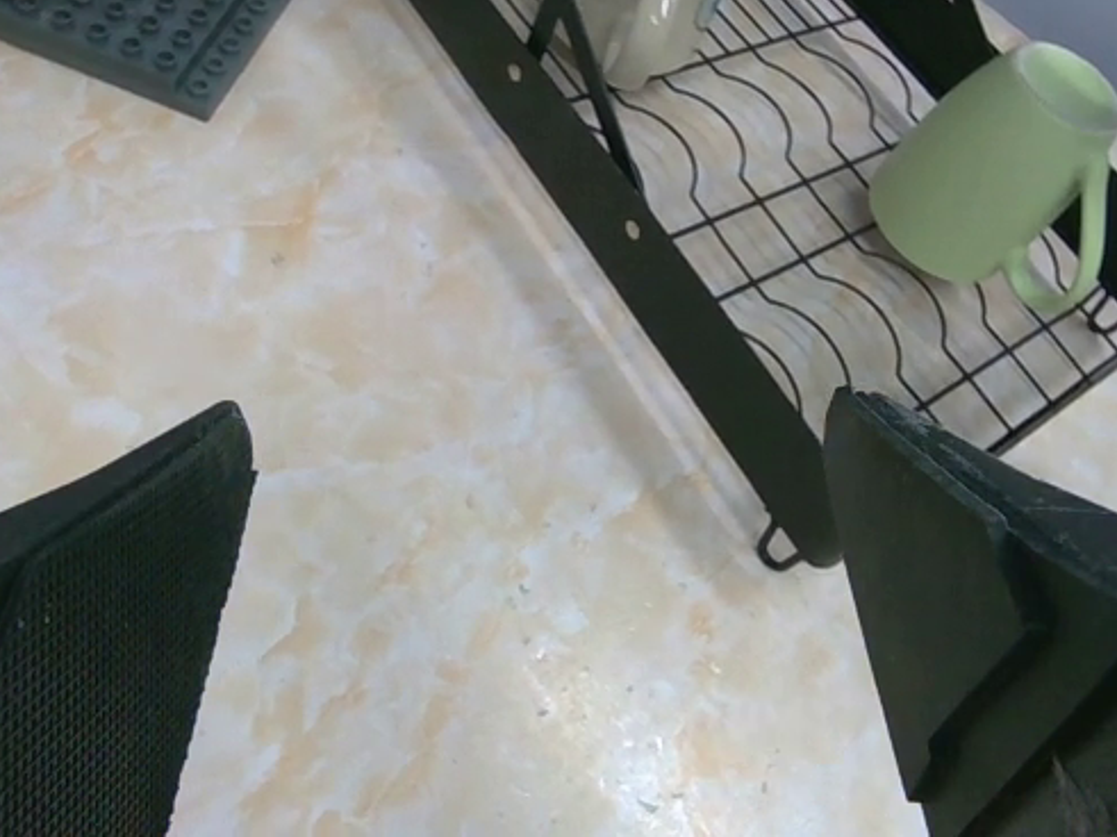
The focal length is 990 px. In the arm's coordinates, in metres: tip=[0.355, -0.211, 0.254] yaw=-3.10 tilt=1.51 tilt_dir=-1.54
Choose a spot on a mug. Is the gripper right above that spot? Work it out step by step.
Mug: at (986, 171)
Spot straight below the gripper: (374, 751)
Error right in the picture ≈ 0.247 m
Error up in the picture ≈ 0.247 m
Picture right, in the arm's axes = (cos(yaw), sin(yaw)) = (cos(-3.10), sin(-3.10)) = (-0.999, -0.042)
Picture up, in the arm's axes = (-sin(yaw), cos(yaw)) = (0.042, -0.999)
Move = error right · picture right + error up · picture up = 0.247 · (-0.999, -0.042) + 0.247 · (0.042, -0.999) = (-0.236, -0.257) m
Target = tip + move = (0.355, -0.211) + (-0.236, -0.257) = (0.119, -0.468) m
Distance to move = √((-0.236)² + (-0.257)²) = 0.349 m
Lined up (within 0.02 m)? 0.349 ≥ 0.02, so no
